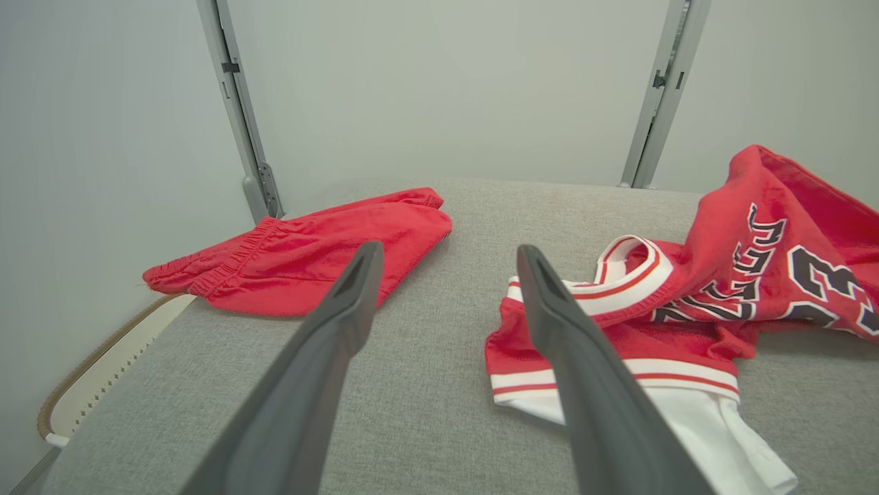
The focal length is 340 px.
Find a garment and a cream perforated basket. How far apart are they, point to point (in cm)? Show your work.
Garment: at (266, 273), depth ≈ 29.5 cm
Cream perforated basket: at (74, 397), depth ≈ 41.9 cm
Gap in the image plane ≈ 38.4 cm
Depth gap = 41.9 - 29.5 = 12.4 cm
Distance = √(gap in the image plane² + depth gap²) = √(38.4² + 12.4²) = 40.4 cm
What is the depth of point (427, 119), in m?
0.83
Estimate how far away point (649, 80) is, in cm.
71.9
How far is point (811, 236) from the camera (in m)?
0.24
